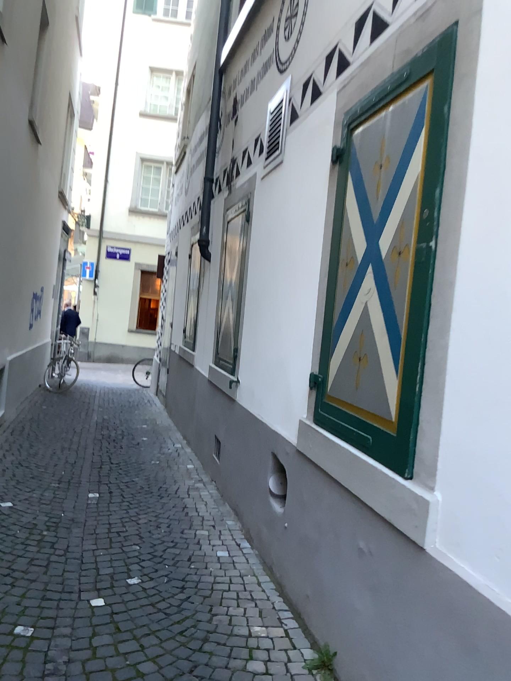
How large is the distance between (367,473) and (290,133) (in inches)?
91.9

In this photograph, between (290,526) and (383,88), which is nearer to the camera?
(383,88)

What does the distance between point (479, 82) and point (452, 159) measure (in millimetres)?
235

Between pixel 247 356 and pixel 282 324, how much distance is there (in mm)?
765

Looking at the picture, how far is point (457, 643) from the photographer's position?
153 cm

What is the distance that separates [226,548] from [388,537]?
175 cm

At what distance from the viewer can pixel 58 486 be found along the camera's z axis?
4.33 metres

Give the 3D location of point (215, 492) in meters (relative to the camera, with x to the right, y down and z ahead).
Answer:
(-0.32, 1.32, 4.69)

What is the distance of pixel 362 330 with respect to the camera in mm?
2371

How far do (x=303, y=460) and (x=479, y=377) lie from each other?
1439mm

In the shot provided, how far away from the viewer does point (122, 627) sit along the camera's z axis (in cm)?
252

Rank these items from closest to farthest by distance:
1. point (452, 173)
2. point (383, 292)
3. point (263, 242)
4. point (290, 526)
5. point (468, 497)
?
1. point (468, 497)
2. point (452, 173)
3. point (383, 292)
4. point (290, 526)
5. point (263, 242)

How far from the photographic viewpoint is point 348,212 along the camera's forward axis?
2598 millimetres

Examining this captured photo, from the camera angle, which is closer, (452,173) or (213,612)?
(452,173)

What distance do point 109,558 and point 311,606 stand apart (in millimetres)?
1258

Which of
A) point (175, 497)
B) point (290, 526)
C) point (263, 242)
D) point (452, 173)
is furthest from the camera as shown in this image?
point (175, 497)

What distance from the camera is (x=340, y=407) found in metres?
2.51

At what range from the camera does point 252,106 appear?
15.9 feet

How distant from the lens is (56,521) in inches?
145

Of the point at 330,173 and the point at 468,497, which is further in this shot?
the point at 330,173

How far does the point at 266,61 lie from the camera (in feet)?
14.8

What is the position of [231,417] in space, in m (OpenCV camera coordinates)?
(-0.18, 0.67, 4.47)

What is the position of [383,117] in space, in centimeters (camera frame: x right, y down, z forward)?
(53, -89, 233)
